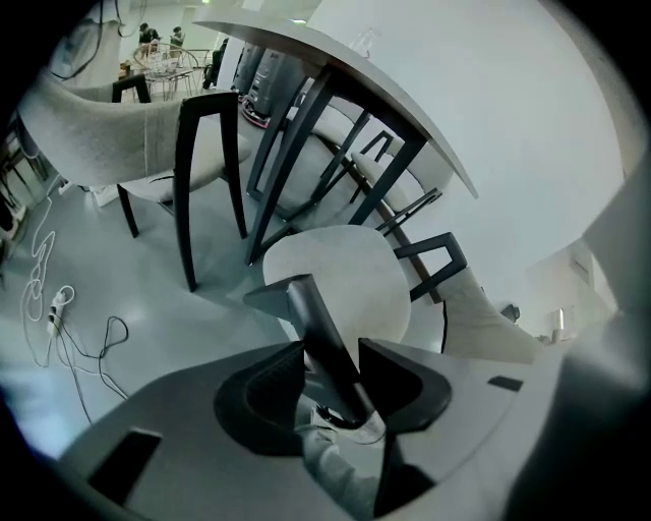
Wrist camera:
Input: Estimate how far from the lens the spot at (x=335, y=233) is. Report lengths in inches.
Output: The depth is 15.4 in.
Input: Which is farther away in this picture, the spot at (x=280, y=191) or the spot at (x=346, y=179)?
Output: The spot at (x=346, y=179) is further away.
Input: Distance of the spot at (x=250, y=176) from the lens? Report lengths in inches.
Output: Looks like 27.8 in.
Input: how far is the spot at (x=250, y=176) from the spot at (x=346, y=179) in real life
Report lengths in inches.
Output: Roughly 39.3 in.
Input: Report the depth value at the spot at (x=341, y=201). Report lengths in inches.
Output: It's 47.8 in away.
